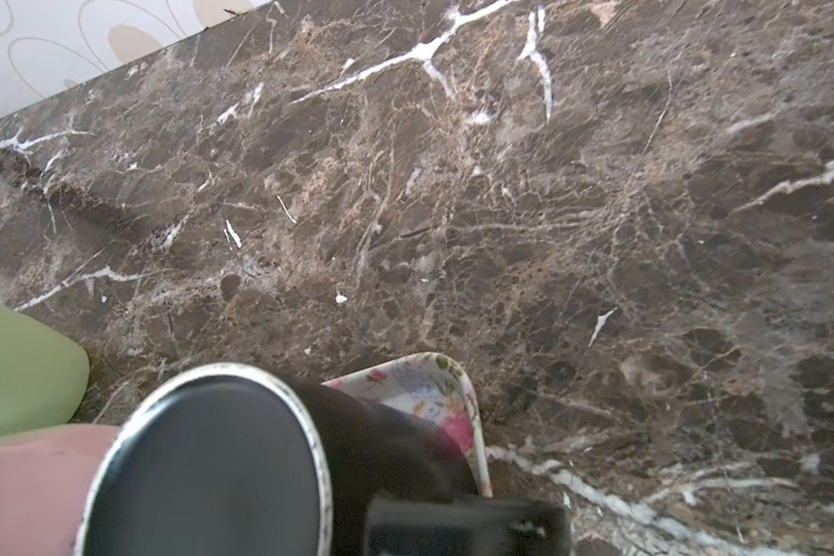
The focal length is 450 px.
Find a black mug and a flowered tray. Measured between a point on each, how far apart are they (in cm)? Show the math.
Black mug: pixel (258, 472), depth ≈ 10.9 cm
Flowered tray: pixel (421, 384), depth ≈ 20.6 cm
Gap in the image plane ≈ 2.9 cm
Depth gap = 20.6 - 10.9 = 9.7 cm
Total distance = √(gap in the image plane² + depth gap²) = √(2.9² + 9.7²) = 10.1 cm
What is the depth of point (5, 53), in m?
0.452
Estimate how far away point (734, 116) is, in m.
0.192
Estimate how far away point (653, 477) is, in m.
0.166
